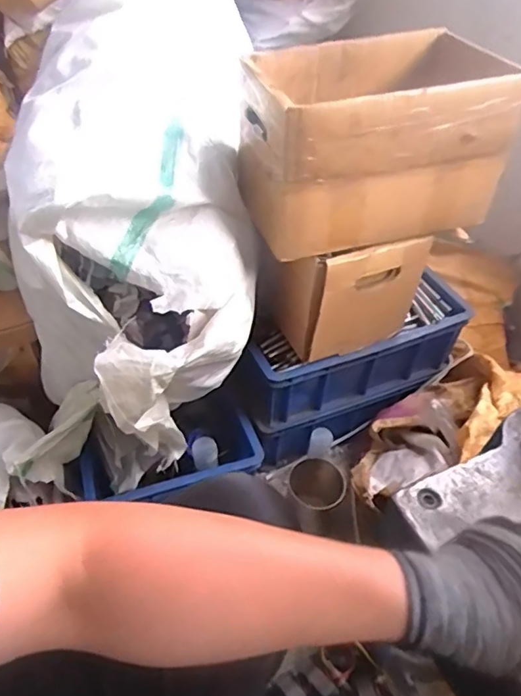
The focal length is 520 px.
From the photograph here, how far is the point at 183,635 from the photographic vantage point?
1.151ft

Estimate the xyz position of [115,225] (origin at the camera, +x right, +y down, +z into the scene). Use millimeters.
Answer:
(-185, -156, 648)

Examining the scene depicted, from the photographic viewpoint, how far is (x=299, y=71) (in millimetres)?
678

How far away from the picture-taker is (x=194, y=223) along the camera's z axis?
0.666m

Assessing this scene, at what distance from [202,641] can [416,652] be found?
0.452 m

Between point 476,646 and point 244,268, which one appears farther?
point 244,268

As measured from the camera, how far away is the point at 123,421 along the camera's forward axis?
61.6 centimetres

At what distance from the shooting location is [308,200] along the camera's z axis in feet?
2.040

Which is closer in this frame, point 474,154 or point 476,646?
point 476,646

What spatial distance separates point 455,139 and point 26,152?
0.531 meters

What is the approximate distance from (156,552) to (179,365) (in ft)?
0.926

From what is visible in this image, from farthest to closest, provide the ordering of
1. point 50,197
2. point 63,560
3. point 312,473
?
point 312,473, point 50,197, point 63,560

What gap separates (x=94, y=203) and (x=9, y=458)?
40.8cm

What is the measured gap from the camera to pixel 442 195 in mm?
672

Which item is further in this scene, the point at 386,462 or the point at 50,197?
the point at 386,462

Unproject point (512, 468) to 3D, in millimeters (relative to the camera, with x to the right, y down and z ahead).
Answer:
(248, 118, 540)

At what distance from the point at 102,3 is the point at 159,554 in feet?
2.677

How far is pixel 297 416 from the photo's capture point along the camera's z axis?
91.9cm

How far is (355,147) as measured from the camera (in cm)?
57.8

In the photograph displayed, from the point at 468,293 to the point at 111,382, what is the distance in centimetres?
79.9

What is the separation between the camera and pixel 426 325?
88.8 centimetres

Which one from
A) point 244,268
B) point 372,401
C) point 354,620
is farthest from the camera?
point 372,401

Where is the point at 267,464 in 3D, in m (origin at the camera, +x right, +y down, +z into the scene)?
(0.011, 0.222, 1.004)
